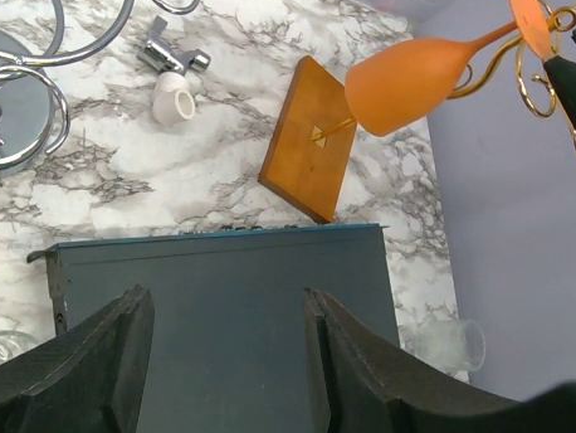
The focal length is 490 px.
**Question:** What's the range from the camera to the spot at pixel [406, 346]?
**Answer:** Approximately 75.9 cm

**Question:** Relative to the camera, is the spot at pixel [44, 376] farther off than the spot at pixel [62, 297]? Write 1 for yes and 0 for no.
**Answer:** 0

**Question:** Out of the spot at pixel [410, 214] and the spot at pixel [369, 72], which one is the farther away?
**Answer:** The spot at pixel [410, 214]

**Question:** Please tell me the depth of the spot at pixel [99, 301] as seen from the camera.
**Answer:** Approximately 43.2 cm

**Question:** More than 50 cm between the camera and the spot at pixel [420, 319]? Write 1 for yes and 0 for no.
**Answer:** 1

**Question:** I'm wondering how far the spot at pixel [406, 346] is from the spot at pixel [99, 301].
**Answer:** Approximately 49.5 cm

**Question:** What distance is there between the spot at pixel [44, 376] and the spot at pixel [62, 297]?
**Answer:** Approximately 37.8 cm

